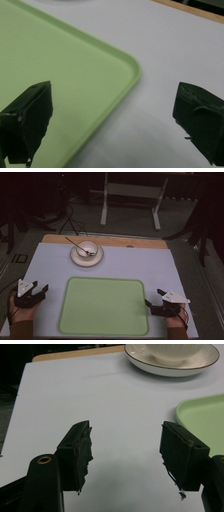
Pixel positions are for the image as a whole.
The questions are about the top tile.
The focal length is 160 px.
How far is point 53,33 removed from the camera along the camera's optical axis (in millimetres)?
254

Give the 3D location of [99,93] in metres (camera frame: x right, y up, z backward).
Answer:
(-0.015, -0.011, -0.186)

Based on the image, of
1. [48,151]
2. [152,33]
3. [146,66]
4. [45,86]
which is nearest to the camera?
[45,86]

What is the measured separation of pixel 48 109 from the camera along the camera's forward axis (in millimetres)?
85

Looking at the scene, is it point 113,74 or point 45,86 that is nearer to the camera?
point 45,86

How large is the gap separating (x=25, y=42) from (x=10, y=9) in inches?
4.70

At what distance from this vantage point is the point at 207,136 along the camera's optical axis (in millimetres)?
76

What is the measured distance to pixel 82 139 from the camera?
0.142 meters

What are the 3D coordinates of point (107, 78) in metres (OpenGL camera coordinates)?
(-0.006, 0.007, -0.203)

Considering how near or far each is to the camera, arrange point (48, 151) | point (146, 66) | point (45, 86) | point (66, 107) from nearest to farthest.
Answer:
1. point (45, 86)
2. point (48, 151)
3. point (66, 107)
4. point (146, 66)

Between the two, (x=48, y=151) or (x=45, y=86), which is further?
(x=48, y=151)

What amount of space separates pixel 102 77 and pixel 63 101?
5.7 centimetres

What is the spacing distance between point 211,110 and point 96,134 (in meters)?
0.108

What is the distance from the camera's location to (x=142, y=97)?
0.194 m

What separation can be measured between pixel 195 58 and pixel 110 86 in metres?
0.148

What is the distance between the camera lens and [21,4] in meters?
0.293

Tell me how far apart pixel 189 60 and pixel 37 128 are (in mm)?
239

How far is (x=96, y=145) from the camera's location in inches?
5.85

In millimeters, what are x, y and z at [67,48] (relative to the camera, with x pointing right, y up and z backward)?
(-66, 53, -234)

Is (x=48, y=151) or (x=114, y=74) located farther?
(x=114, y=74)

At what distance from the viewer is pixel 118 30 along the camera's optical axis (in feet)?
0.942

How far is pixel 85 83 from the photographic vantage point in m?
0.194

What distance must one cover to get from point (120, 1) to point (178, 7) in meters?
0.162
